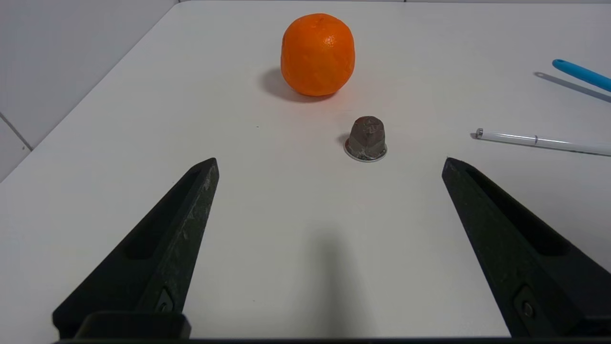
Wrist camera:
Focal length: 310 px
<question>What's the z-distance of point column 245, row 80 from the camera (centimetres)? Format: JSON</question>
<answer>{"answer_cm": 39.3}</answer>
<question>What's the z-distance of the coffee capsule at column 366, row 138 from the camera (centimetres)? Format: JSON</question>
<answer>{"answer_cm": 27.5}</answer>
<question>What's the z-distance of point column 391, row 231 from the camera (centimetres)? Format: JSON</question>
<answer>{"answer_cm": 23.7}</answer>
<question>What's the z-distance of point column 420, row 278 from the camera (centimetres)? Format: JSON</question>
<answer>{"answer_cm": 21.0}</answer>
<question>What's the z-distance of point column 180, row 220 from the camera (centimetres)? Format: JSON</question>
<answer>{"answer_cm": 10.4}</answer>
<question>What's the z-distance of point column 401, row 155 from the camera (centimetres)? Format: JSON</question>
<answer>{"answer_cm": 29.4}</answer>
